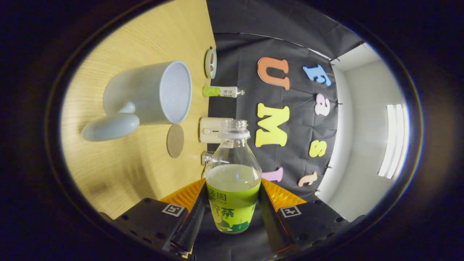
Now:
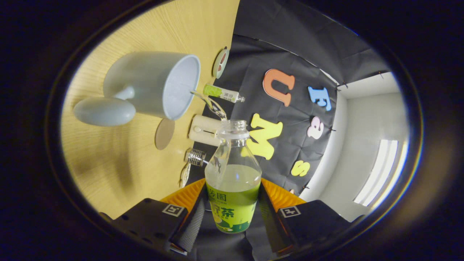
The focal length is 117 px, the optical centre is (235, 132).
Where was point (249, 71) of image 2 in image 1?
[242, 64]
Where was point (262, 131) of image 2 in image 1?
[270, 118]
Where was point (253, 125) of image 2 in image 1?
[260, 115]
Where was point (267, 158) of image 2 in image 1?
[282, 144]
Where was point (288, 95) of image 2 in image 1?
[286, 78]
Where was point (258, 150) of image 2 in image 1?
[271, 139]
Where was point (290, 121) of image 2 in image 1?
[295, 103]
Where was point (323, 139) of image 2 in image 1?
[332, 114]
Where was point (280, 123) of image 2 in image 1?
[286, 107]
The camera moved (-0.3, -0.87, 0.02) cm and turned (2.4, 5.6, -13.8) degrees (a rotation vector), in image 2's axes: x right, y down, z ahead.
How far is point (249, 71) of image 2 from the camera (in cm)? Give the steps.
In image 1: (242, 64)
Lens distortion: too large to triangulate
Estimated depth ~ 73.5 cm
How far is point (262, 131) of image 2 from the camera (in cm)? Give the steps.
In image 1: (270, 118)
Lens distortion: small
Corrected for the turn = (270, 118) rotated by (-2.4, -5.6, 13.8) degrees = (260, 130)
Disparity in x = 260 - 262 = -2 px, too small to triangulate
Estimated depth ~ 87.4 cm
